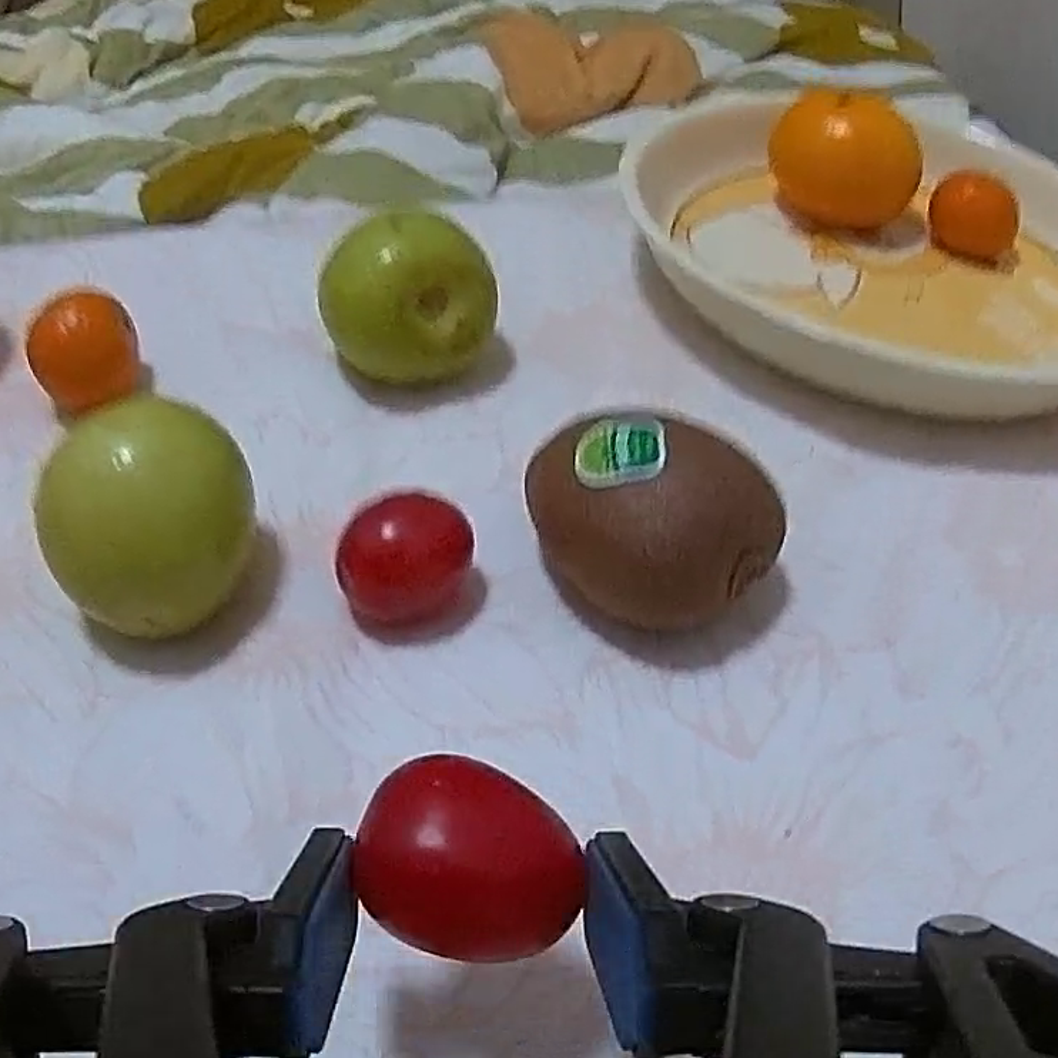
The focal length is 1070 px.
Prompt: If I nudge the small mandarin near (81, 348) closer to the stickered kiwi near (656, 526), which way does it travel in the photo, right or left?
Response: right

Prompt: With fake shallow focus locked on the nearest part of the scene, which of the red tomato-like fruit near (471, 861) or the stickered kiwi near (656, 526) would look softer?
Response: the stickered kiwi

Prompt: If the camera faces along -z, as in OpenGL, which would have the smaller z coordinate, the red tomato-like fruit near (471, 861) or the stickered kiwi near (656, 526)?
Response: the stickered kiwi

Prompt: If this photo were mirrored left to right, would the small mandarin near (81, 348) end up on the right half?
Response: yes

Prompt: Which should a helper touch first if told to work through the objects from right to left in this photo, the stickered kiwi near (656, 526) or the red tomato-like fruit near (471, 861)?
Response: the stickered kiwi

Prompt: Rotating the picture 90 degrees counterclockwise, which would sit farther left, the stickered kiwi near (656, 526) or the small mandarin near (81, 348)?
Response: the small mandarin

